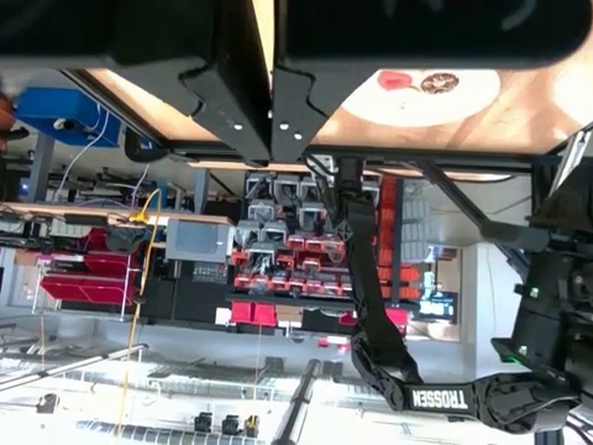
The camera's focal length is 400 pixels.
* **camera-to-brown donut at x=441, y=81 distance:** 0.48 m
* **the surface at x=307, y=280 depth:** 2.44 m
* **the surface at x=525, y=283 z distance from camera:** 0.39 m
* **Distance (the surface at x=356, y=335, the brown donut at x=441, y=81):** 0.40 m
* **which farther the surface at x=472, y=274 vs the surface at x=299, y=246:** the surface at x=472, y=274
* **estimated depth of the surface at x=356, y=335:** 0.65 m
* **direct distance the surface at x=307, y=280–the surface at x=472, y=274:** 2.96 m
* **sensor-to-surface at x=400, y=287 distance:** 2.65 m
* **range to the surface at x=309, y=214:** 2.43 m
